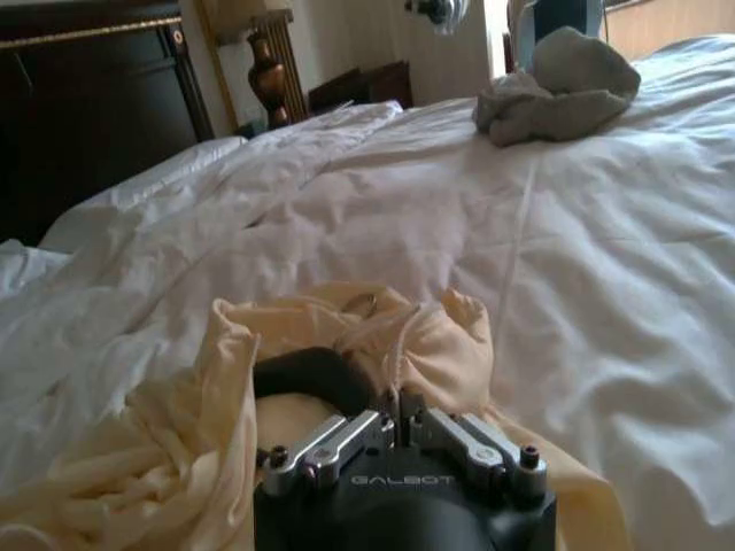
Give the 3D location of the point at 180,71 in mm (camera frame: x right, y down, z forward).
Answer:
(-948, -784, 1834)

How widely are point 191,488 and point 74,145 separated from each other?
1658 mm

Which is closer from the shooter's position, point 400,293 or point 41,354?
point 400,293

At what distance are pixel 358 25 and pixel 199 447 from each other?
3.348 m

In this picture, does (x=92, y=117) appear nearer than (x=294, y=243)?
No

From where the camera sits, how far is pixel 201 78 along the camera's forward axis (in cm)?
199.1

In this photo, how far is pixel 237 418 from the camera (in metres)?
0.318

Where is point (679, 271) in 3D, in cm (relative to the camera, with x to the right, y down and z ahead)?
(30.4, -0.8, 36.7)

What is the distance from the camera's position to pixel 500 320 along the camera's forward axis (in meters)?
0.391

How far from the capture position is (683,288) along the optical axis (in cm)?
34.9

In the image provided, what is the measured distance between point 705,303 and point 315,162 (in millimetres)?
923

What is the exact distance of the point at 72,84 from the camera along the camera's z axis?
1461 millimetres

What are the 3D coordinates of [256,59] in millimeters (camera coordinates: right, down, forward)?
(-648, -941, 2082)

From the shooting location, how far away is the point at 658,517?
0.220 meters

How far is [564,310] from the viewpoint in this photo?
372 millimetres

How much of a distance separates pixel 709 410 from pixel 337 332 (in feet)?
1.108

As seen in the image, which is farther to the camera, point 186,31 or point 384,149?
point 186,31

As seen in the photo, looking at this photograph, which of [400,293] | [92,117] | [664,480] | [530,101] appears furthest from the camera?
[92,117]

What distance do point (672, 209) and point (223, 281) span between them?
2.181 feet

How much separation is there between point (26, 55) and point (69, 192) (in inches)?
14.57

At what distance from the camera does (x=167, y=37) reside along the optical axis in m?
1.789

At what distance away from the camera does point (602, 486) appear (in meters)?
0.210

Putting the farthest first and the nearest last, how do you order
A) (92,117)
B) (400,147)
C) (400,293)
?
(92,117), (400,147), (400,293)
